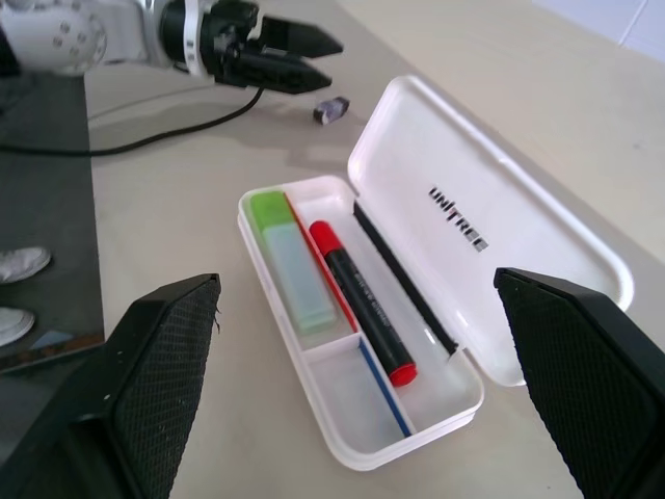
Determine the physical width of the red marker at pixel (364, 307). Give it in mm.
16 millimetres.
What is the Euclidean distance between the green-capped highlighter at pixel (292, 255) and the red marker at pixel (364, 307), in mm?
59 millimetres.
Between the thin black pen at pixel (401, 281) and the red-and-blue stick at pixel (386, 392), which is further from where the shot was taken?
The thin black pen.
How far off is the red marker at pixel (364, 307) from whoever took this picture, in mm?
244 millimetres.
